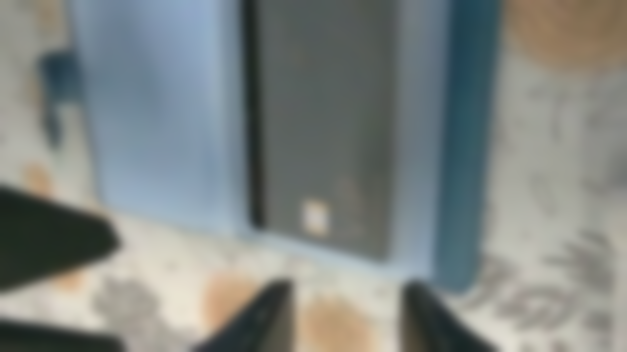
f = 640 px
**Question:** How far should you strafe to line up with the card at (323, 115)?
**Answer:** Left 0.7 centimetres.

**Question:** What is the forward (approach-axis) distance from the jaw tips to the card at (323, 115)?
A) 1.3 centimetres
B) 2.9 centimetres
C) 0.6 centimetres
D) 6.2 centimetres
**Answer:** D) 6.2 centimetres

